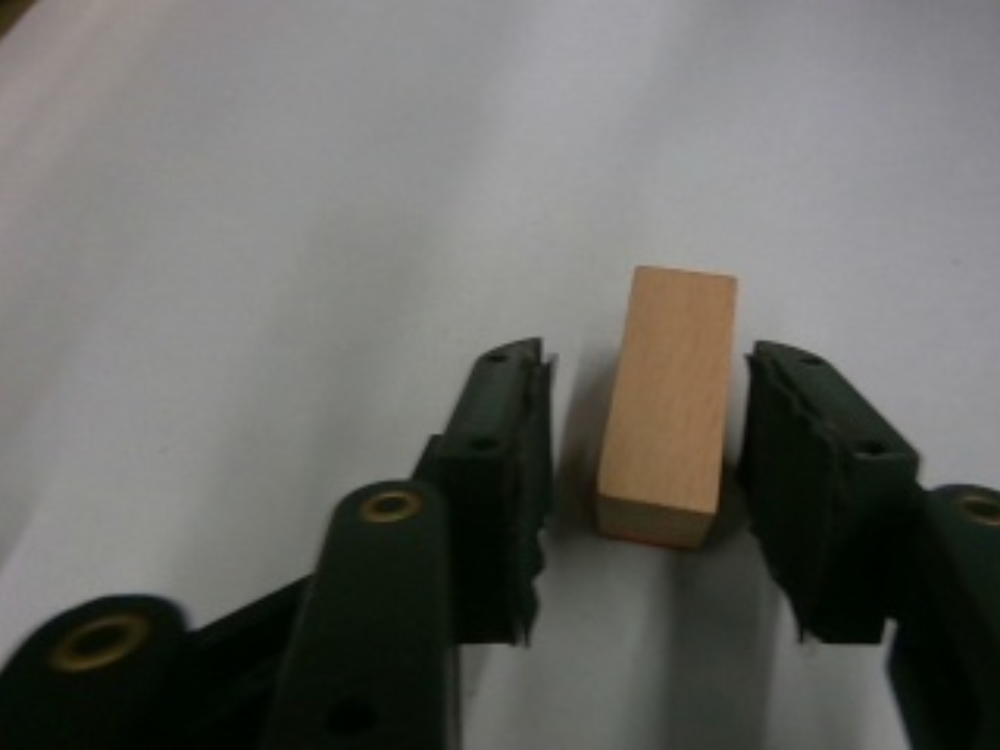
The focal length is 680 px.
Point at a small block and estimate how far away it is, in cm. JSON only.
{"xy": [670, 404], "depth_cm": 8.9}
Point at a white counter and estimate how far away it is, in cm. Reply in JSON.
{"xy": [235, 235], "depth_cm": 13.5}
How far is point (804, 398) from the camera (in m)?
0.080
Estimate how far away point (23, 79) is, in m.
0.156
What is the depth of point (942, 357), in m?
0.119
